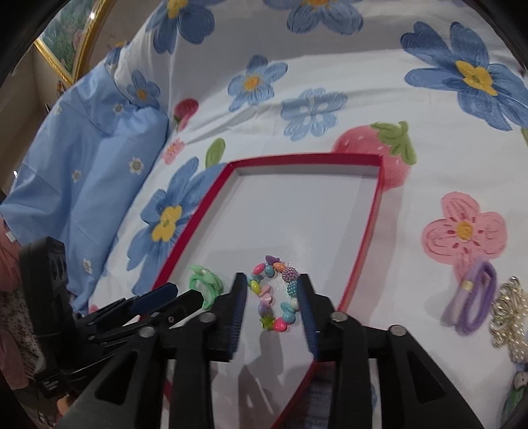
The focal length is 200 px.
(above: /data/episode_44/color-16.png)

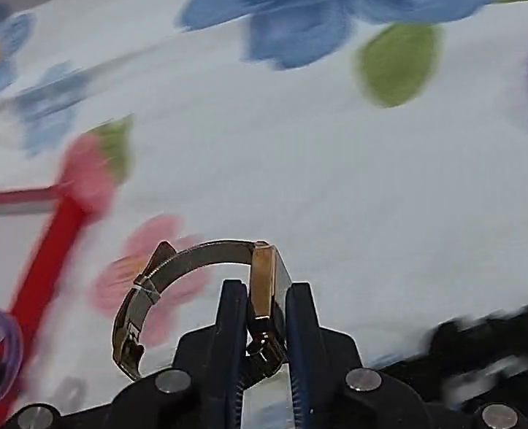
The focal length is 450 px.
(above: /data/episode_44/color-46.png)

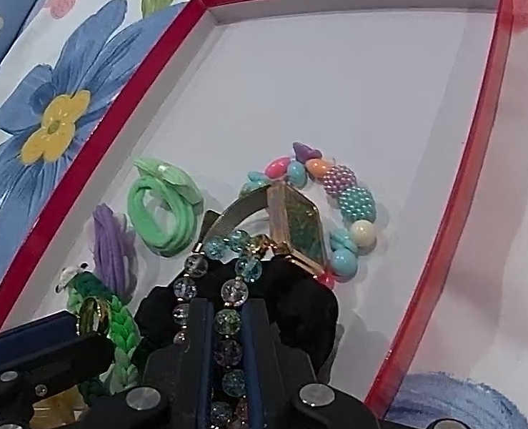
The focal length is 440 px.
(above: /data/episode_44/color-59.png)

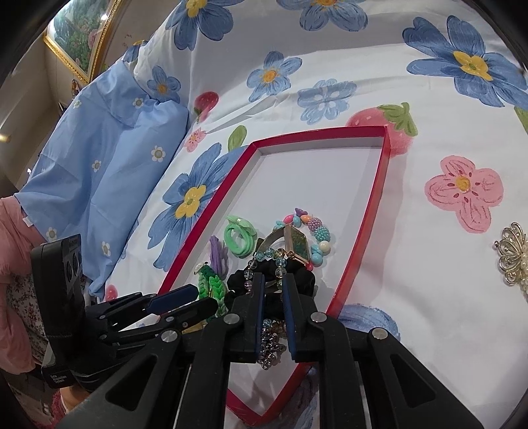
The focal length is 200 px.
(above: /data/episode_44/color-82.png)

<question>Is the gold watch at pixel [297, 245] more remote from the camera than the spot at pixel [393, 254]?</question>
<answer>yes</answer>
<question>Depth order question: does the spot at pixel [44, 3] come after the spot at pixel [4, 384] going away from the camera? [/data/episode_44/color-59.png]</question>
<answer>yes</answer>
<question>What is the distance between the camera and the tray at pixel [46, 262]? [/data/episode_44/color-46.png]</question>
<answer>0.280 meters</answer>
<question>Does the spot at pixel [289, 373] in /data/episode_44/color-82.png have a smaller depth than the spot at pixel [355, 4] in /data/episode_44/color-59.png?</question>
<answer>yes</answer>
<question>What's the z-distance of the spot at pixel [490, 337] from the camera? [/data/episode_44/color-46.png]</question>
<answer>0.141 meters</answer>
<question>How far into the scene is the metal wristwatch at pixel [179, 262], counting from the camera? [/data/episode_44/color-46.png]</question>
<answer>0.162 meters</answer>
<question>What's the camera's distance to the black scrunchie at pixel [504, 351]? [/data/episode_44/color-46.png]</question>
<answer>0.136 meters</answer>
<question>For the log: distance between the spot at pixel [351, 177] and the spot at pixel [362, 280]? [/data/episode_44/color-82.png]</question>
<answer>0.110 meters</answer>
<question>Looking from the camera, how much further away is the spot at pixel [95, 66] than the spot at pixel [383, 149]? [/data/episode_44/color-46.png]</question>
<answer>0.168 meters</answer>
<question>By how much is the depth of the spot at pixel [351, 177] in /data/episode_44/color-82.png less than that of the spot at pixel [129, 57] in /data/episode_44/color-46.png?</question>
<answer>0.182 meters</answer>
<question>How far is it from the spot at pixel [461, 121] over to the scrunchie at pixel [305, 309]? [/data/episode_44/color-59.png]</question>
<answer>0.098 meters</answer>
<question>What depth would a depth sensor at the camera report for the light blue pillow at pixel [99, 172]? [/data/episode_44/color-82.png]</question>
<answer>0.522 meters</answer>
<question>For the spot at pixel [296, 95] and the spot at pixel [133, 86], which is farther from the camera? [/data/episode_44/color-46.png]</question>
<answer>the spot at pixel [133, 86]</answer>
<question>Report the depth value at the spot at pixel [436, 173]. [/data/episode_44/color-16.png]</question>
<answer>0.135 meters</answer>
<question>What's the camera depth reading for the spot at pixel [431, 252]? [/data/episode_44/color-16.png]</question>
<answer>0.114 meters</answer>
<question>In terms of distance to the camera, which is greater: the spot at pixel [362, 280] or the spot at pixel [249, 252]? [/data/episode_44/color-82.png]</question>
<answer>the spot at pixel [249, 252]</answer>
